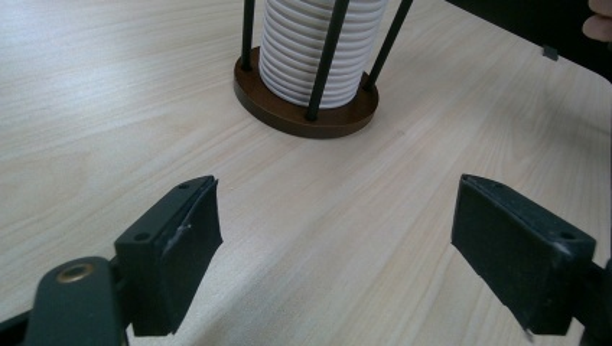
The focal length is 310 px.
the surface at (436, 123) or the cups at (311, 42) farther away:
The surface at (436, 123).
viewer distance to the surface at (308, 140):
20.3 centimetres.
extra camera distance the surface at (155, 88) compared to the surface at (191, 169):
3.5 centimetres.
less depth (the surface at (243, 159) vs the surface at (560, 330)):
The surface at (560, 330).
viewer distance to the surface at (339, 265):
14.9 centimetres.
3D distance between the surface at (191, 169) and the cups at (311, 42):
9.6 centimetres.
